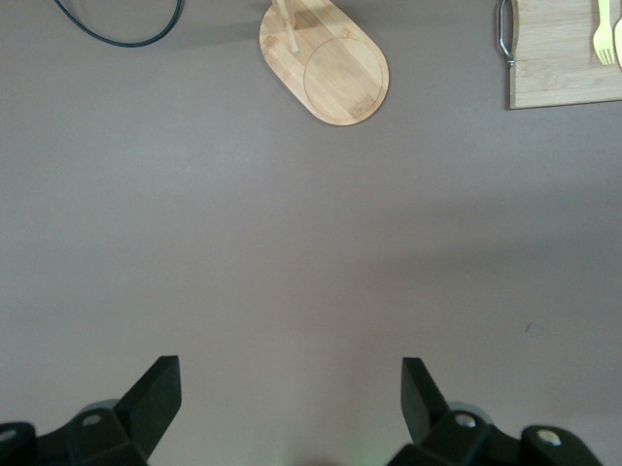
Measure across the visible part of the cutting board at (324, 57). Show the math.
Actual size ≈ 13.6 cm
Opposite edges: (291, 91), (357, 25)
Apparent size = √((357 - 291)² + (91 - 25)²) = 93 px
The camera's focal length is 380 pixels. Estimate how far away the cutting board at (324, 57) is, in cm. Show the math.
Distance = focal length × actual size / apparent size = 380 × 13.6 / 93 = 55.6 cm
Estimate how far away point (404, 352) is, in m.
0.65
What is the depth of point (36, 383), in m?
0.68
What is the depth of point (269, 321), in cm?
64.6
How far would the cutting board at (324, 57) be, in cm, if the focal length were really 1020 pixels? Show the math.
Distance = focal length × actual size / apparent size = 1020 × 13.6 / 93 = 149.2 cm
